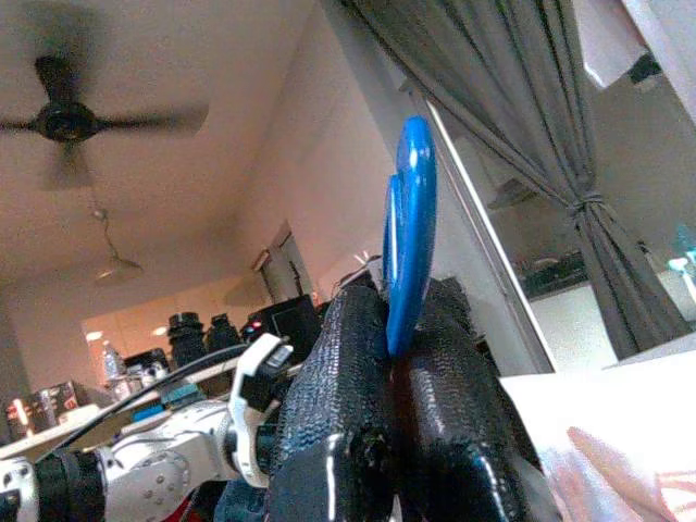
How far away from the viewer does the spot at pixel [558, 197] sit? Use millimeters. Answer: about 1430 mm
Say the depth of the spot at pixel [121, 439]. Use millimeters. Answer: about 350 mm
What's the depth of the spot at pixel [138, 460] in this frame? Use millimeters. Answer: about 324 mm
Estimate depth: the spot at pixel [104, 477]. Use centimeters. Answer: about 30.9 cm
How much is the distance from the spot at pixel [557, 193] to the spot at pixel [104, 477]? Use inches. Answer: about 57.6 in
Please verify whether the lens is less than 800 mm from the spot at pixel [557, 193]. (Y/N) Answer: N
